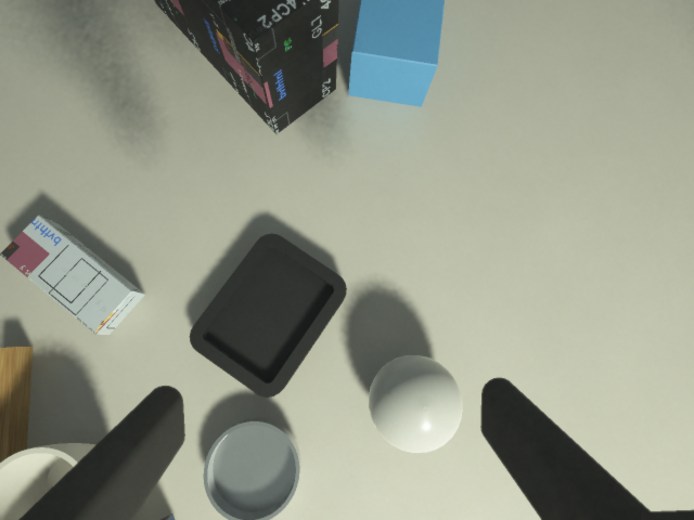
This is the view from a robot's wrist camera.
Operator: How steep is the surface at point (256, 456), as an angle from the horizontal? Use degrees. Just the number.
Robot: 0
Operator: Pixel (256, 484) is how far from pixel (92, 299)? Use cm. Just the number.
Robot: 15.9
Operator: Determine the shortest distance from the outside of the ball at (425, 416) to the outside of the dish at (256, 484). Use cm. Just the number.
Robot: 5.2
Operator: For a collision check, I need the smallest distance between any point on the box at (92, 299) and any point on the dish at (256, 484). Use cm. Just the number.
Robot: 10.3
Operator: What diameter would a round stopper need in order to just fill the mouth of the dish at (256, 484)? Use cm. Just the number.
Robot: 5.4
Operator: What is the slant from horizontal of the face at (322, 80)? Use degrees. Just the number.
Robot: 90
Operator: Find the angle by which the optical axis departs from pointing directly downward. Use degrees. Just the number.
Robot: 12
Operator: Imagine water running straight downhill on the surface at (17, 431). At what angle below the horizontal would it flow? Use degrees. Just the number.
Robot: 90
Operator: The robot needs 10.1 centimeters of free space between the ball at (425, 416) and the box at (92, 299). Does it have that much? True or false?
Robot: True.
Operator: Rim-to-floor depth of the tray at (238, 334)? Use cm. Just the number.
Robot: 0.8
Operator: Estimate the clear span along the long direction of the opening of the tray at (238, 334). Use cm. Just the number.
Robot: 7.6
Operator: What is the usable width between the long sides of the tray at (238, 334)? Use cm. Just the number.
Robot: 5.5
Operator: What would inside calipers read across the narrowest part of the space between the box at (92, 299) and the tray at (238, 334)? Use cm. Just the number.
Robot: 4.5
